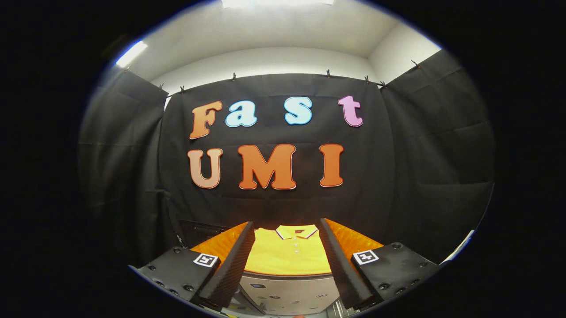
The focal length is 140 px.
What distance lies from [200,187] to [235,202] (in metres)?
0.310

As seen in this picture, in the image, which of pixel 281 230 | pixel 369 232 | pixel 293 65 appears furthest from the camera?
pixel 293 65

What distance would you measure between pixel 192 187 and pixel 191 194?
0.064 metres

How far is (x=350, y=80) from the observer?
977 mm

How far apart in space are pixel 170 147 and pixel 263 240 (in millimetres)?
1133

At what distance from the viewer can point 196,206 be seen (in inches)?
35.88

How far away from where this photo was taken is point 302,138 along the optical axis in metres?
0.924

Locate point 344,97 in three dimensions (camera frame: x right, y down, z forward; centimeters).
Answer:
(45.4, -58.5, 95.8)

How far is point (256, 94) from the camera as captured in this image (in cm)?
96.6

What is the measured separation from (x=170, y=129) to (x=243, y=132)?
2.486ft

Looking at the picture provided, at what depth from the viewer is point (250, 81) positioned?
980 mm

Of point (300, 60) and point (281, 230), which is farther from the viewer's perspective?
point (300, 60)

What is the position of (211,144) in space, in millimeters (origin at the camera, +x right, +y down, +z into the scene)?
(-554, -146, 935)

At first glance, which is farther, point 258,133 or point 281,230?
point 258,133

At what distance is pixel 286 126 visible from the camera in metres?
0.938

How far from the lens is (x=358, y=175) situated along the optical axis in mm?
907

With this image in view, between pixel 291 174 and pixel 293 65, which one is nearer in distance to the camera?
pixel 291 174

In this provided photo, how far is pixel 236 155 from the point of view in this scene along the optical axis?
922 millimetres

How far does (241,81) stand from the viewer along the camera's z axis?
980 mm

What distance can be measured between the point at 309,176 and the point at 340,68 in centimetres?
122.4

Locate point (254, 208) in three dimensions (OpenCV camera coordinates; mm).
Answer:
(-222, 370, 907)

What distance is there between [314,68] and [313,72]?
0.073 m

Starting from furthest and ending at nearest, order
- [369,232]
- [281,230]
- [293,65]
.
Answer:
[293,65], [369,232], [281,230]
